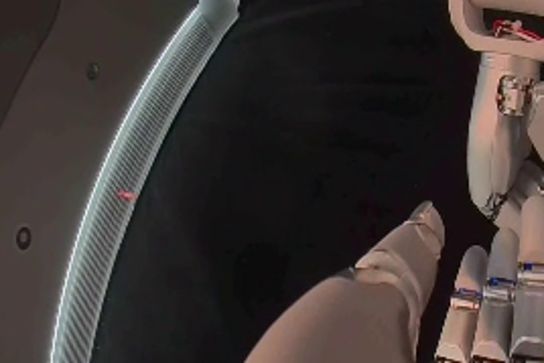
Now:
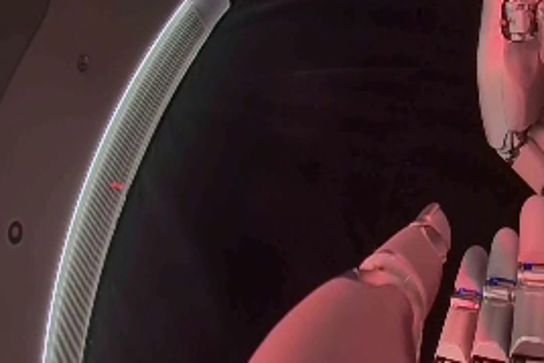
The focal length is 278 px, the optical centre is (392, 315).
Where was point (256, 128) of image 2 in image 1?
[260, 141]
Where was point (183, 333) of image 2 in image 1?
[188, 341]
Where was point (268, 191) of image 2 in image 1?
[272, 204]
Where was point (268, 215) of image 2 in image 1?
[272, 228]
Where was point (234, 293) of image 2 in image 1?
[238, 303]
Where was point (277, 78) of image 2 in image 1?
[280, 90]
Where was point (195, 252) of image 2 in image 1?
[200, 262]
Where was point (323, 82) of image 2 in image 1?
[326, 96]
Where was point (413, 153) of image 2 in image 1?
[414, 169]
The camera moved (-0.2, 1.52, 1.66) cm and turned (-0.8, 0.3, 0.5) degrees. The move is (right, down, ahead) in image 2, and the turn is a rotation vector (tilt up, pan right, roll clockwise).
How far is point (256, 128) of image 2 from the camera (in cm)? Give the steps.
Match in image 1: (260, 141)
Lens distortion: too large to triangulate
Estimated depth ~ 70.5 cm
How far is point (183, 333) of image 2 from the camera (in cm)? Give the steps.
Match in image 1: (188, 341)
Lens distortion: too large to triangulate
Estimated depth ~ 67.6 cm
